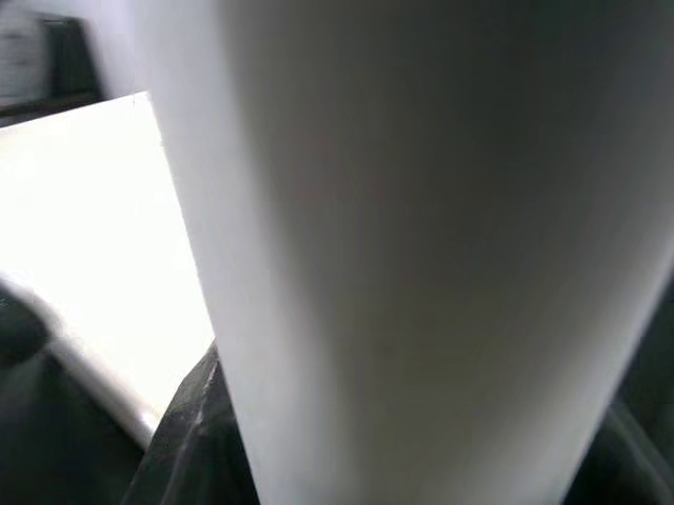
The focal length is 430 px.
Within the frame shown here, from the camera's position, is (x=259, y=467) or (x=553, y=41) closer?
(x=553, y=41)

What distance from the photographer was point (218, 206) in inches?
2.03

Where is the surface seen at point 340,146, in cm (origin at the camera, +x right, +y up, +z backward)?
(0.1, 1.0, -4.3)

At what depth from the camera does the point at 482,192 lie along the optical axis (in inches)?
1.67

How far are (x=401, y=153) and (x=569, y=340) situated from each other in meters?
0.03

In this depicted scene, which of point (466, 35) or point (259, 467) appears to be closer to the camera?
point (466, 35)

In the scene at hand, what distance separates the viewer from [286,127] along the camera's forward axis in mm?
44

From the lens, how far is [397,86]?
4.0cm

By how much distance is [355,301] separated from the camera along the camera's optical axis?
0.05m

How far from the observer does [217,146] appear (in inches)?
1.87

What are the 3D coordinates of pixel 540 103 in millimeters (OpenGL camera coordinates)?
(19, 14, -40)

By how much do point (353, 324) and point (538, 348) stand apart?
0.02 metres

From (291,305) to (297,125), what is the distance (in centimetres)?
2.2

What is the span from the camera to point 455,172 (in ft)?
0.14

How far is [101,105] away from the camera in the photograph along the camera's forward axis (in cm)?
65.0

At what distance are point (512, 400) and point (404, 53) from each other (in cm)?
4.5

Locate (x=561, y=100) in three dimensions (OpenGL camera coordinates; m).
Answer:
(0.021, 0.014, -0.040)

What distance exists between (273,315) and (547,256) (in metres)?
0.03

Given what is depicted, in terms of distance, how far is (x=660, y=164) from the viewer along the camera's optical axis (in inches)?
1.73
